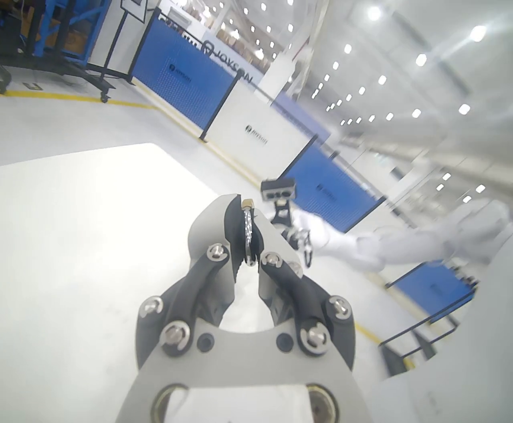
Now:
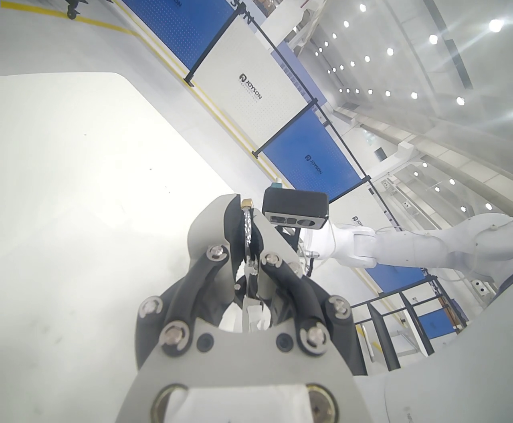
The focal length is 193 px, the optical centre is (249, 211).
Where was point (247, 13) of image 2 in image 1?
[245, 76]
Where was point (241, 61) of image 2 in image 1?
[245, 115]
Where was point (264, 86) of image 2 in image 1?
[269, 132]
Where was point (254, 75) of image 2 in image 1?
[258, 125]
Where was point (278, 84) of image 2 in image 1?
[281, 128]
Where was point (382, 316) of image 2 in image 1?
[431, 343]
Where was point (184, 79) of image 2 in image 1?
[199, 138]
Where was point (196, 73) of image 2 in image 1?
[208, 131]
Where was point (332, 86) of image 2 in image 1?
[333, 120]
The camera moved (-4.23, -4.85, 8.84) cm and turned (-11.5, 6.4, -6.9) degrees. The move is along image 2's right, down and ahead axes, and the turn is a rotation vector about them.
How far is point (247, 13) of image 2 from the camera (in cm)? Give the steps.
Match in image 1: (245, 76)
Lens distortion: too large to triangulate
Depth by eye ≈ 218.1 cm
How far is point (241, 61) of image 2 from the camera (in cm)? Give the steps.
Match in image 1: (245, 115)
Lens distortion: too large to triangulate
Depth by eye ≈ 248.5 cm
